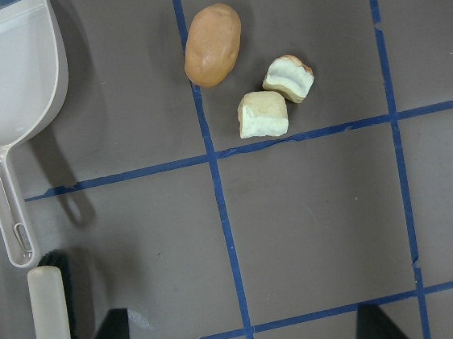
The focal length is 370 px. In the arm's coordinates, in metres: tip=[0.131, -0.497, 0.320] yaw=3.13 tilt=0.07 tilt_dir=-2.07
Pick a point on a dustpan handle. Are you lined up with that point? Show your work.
Dustpan handle: pixel (6, 197)
Going straight down, the gripper lands at: (214, 211)
Offset right in the image ≈ -0.224 m
Offset up in the image ≈ 0.030 m
Image right, in the arm's axes = (cos(yaw), sin(yaw)) = (cos(3.13), sin(3.13)) = (-1.000, 0.012)
Image up, in the arm's axes = (-sin(yaw), cos(yaw)) = (-0.012, -1.000)
Move = offset right * image right + offset up * image up = -0.224 * (-1.000, 0.012) + 0.030 * (-0.012, -1.000) = (0.224, -0.033) m
Target = tip + move = (0.131, -0.497) + (0.224, -0.033) = (0.355, -0.530) m
Distance to move = sqrt(0.224^2 + (-0.033)^2) = 0.226 m
Lined up (within 0.02 m)? 0.226 >= 0.02, so no
